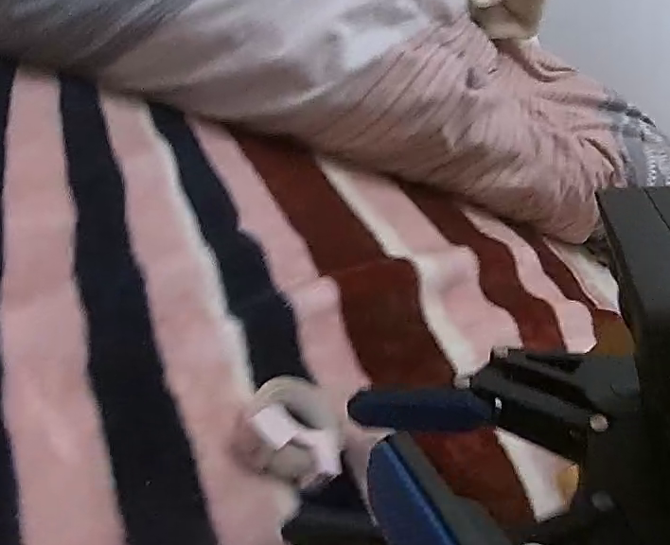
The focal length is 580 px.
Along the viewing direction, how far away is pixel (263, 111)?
44.3cm
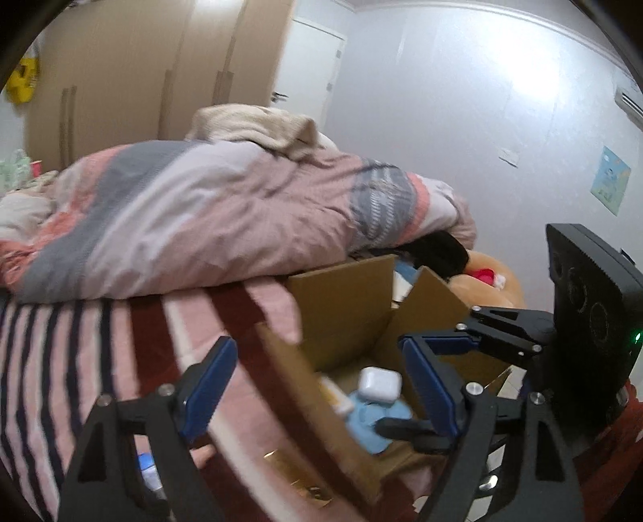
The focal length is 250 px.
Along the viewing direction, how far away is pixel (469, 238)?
68.2cm
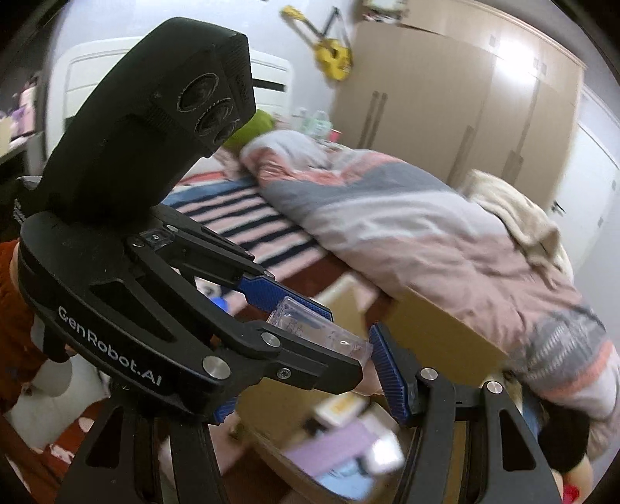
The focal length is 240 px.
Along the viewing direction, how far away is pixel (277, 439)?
16.1cm
